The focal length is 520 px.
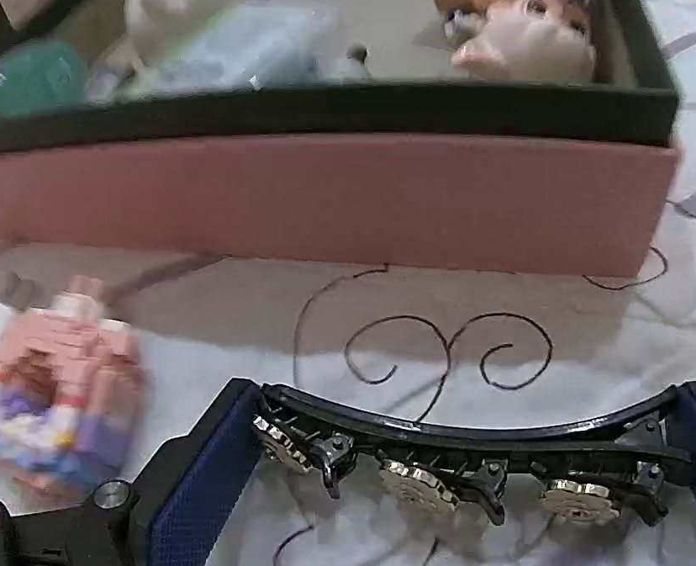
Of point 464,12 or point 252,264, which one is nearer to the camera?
point 252,264

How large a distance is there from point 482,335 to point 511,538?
49mm

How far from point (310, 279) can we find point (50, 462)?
0.285 ft

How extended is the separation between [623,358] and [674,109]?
5.9 cm

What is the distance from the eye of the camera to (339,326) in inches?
5.22

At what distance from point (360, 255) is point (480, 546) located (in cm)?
7.9

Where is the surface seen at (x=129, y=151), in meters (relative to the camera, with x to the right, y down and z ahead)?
(-0.059, -0.032, 0.125)

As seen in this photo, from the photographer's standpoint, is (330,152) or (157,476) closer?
(157,476)

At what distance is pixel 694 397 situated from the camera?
0.086 m

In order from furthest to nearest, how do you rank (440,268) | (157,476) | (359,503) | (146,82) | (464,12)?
(464,12), (146,82), (440,268), (359,503), (157,476)

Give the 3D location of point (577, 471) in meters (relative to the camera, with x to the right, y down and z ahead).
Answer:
(0.042, 0.037, 0.088)

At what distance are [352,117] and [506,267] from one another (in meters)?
0.057

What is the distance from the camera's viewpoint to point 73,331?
0.126m

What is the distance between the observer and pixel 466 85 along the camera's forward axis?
0.297 ft

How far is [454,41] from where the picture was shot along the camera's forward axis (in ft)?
0.577

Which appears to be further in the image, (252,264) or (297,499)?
(252,264)

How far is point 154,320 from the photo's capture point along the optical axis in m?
0.147

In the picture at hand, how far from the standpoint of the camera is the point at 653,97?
81 mm

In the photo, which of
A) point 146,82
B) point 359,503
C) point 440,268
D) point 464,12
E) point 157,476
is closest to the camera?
point 157,476

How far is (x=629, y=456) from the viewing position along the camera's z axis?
0.085 meters

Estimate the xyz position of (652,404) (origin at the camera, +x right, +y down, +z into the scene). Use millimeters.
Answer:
(62, 27, 92)

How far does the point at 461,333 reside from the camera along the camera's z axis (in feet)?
0.406
